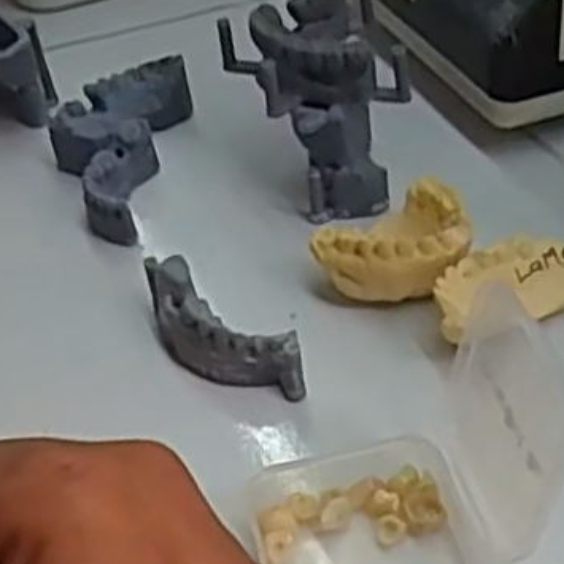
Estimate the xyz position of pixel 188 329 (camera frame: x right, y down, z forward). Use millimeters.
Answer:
(-30, 16, 341)

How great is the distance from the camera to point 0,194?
0.54 metres

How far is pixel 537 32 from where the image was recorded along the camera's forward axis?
0.39 meters

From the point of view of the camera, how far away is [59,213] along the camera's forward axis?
21.78 inches

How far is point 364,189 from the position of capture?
40.0 centimetres

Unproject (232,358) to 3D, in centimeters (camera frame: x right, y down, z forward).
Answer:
(-1.5, 2.4, 33.1)

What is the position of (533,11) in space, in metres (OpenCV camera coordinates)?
(0.095, -0.102, 0.392)

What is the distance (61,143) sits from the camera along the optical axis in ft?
1.44

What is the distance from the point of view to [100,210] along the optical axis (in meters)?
0.40

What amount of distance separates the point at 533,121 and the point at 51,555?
0.29 metres

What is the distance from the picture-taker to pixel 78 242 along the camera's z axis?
560mm

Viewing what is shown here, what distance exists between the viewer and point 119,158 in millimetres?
431

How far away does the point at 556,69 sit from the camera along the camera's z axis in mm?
404
